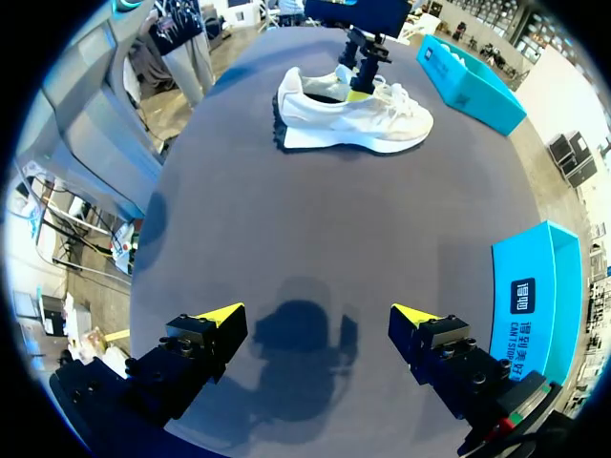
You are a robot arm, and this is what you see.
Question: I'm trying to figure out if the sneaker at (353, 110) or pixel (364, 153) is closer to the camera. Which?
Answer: the sneaker at (353, 110)

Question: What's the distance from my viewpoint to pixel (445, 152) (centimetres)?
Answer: 33.2 cm

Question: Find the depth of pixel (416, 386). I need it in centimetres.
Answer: 20.7 cm

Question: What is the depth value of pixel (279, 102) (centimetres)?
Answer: 23.7 cm

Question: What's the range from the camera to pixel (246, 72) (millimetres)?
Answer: 387 mm

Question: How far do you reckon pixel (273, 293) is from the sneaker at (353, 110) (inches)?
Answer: 10.3 in

